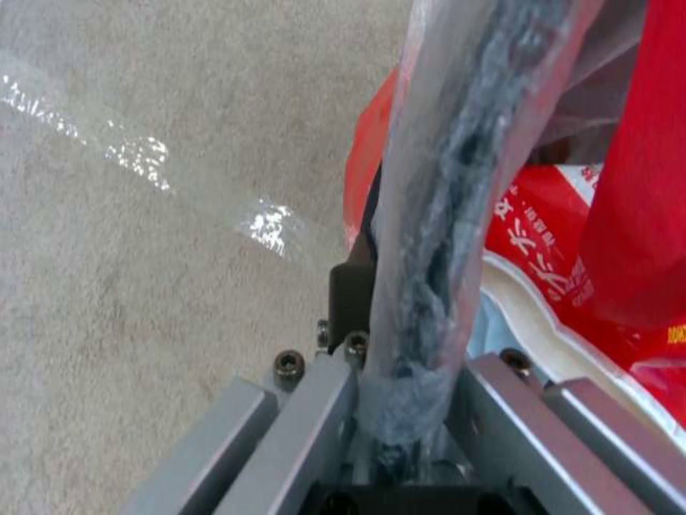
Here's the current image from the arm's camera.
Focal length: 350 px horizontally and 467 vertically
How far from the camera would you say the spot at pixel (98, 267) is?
38.4cm.
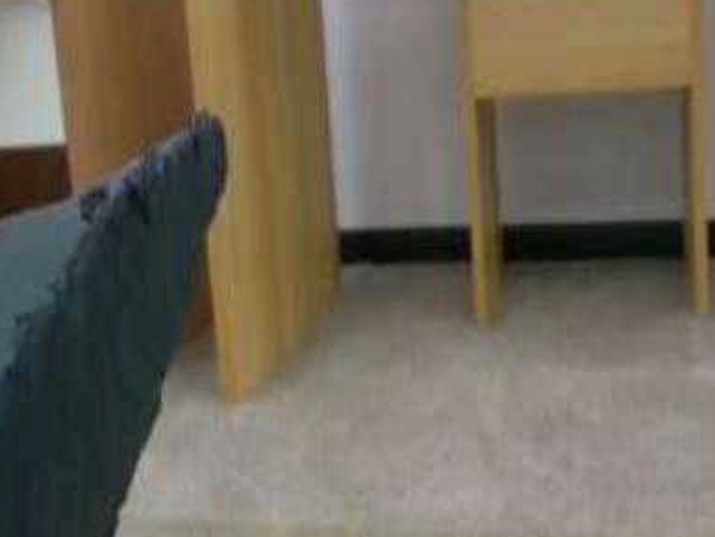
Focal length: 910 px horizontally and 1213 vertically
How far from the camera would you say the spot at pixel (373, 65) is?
159.2cm.
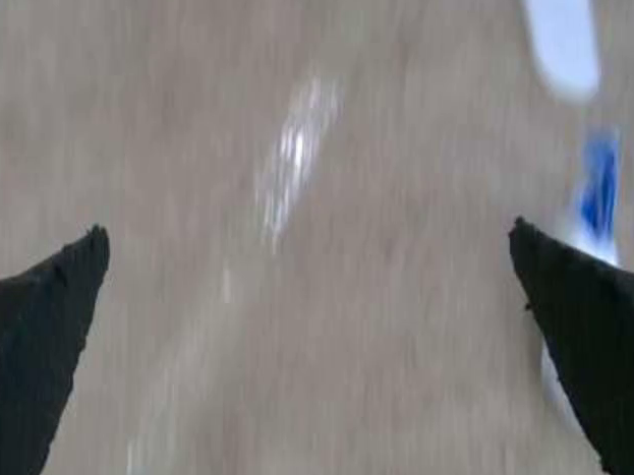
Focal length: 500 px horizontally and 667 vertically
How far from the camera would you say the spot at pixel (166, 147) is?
43.2cm.
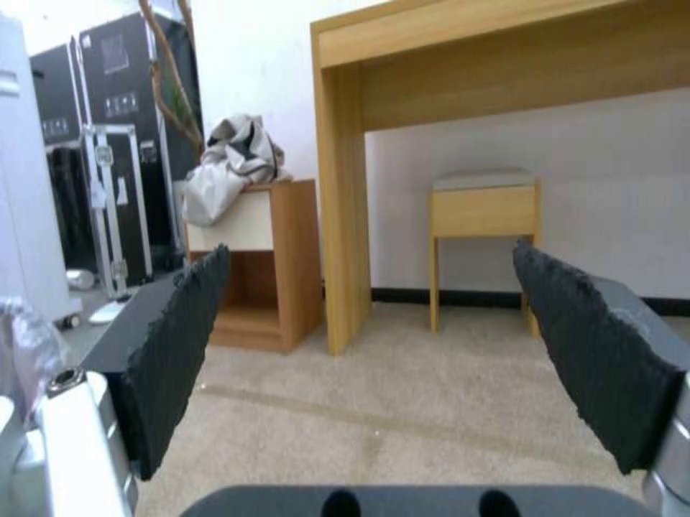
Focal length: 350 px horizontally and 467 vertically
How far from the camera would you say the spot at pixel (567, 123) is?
123.5cm.
